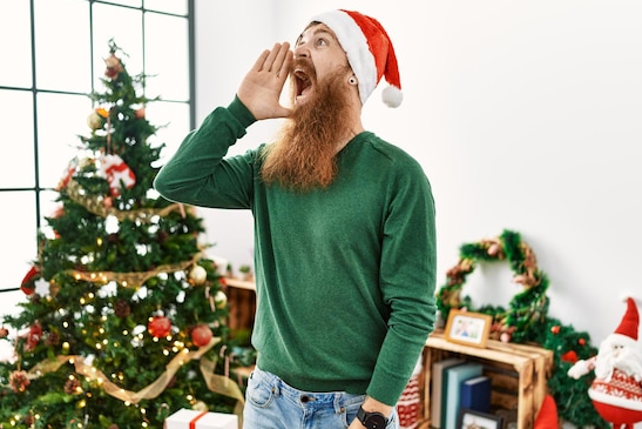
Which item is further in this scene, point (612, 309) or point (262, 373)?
point (612, 309)

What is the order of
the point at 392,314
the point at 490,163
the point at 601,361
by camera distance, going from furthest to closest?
the point at 490,163 > the point at 601,361 > the point at 392,314

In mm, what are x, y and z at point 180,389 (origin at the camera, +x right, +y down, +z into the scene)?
(-486, 603, 2227)

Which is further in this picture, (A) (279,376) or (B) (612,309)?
(B) (612,309)

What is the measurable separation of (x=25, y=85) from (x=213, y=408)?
157 cm

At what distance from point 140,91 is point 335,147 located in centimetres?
141

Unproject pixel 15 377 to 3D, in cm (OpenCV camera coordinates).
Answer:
(-103, 55, 216)

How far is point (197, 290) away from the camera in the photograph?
7.64 feet

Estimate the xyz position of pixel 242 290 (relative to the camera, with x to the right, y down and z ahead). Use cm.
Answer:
(-41, 39, 334)

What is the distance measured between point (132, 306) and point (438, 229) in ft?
4.30

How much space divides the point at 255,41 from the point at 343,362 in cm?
251

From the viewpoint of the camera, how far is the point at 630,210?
7.43 ft

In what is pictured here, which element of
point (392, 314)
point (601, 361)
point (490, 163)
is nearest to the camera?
point (392, 314)

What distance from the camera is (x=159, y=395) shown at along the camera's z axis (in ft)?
7.29

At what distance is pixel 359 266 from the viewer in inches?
49.2

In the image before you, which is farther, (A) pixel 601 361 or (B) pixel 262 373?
(A) pixel 601 361

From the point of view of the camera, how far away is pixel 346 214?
4.06 feet

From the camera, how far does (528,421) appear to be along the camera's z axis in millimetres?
2341

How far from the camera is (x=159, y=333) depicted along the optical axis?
7.23ft

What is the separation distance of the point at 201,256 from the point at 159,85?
1171 millimetres

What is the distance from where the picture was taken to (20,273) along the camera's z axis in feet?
9.00

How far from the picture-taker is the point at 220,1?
3299mm

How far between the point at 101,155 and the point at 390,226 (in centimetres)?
135
